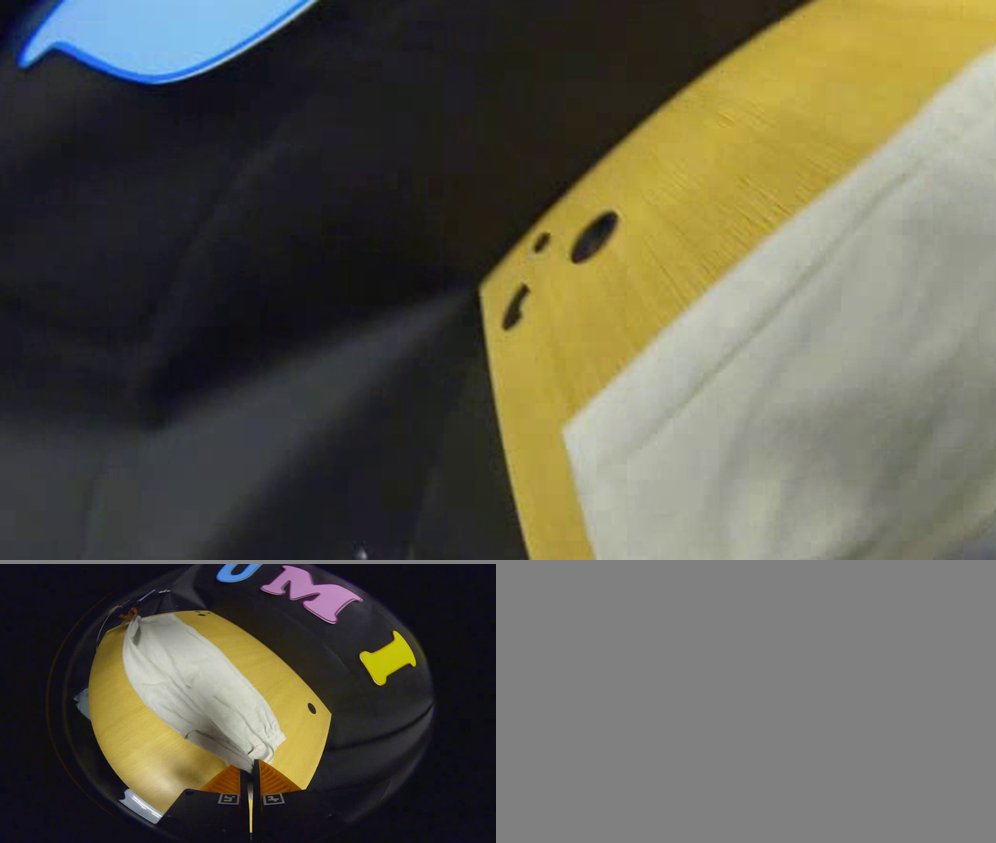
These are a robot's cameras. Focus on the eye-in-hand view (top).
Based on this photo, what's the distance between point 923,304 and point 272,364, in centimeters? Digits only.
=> 59.0
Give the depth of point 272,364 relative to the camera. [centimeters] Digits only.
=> 61.4
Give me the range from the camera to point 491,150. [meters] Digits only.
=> 0.566
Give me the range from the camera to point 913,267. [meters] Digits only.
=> 0.192
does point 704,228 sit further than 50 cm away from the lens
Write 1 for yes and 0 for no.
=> 0
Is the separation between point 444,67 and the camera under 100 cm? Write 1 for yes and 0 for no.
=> 1
